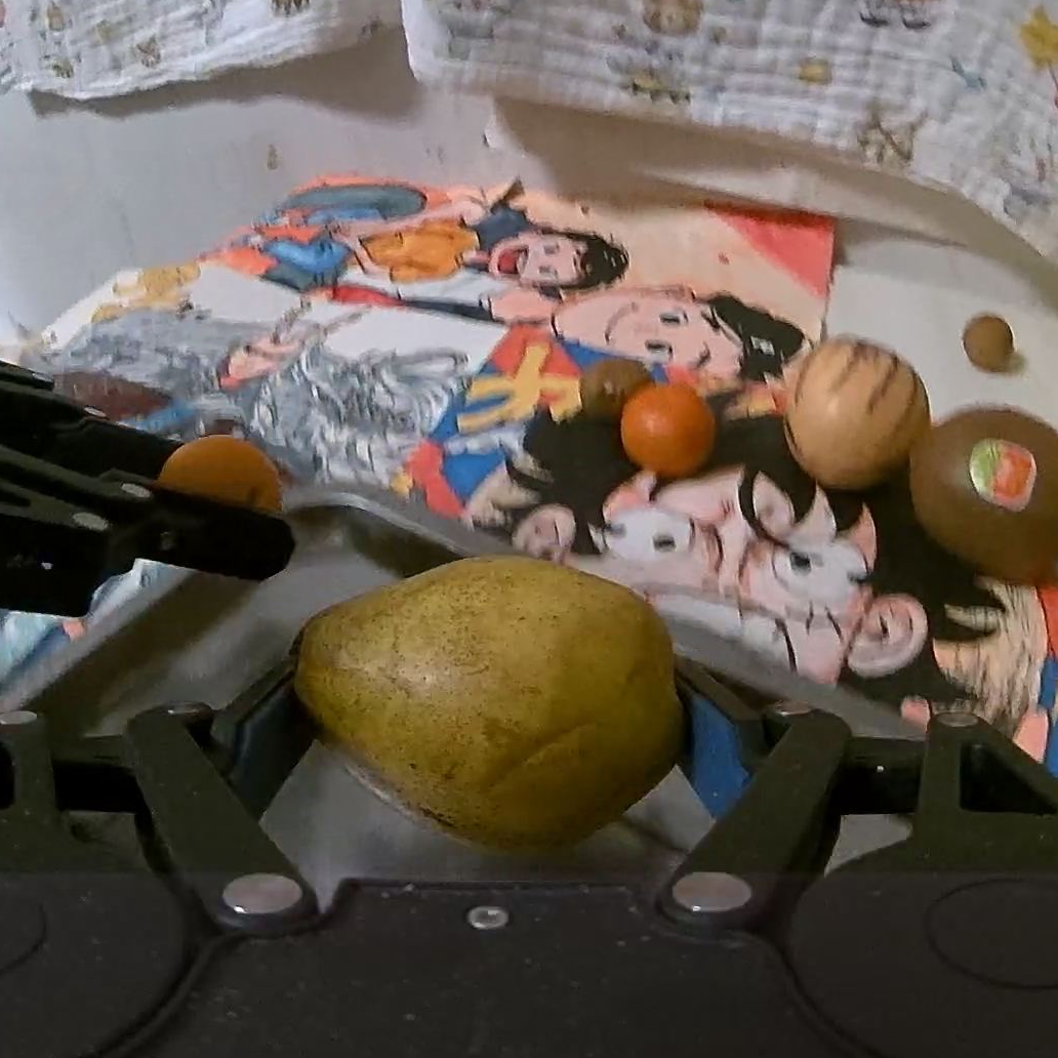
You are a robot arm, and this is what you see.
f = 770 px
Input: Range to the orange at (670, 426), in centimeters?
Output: about 26.1 cm
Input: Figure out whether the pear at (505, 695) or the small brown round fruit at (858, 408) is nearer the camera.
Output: the pear
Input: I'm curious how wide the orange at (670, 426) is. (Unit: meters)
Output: about 0.034 m
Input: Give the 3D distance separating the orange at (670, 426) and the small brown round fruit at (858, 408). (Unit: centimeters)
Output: about 6.6 cm
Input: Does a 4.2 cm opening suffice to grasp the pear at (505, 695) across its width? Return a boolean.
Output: false
